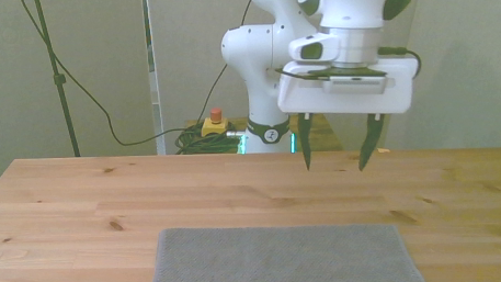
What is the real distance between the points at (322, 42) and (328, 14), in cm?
3.9
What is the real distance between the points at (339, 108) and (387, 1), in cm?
17.8
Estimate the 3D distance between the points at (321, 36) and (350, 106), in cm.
11.4
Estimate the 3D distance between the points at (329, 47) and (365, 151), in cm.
18.5
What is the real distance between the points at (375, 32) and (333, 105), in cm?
11.7
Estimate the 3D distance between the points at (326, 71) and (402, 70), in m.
0.110
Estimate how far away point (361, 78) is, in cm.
63.1
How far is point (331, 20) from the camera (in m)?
0.591
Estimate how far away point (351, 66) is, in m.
0.611
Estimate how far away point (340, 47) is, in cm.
59.2
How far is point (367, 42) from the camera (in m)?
0.585
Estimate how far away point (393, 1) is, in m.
0.647
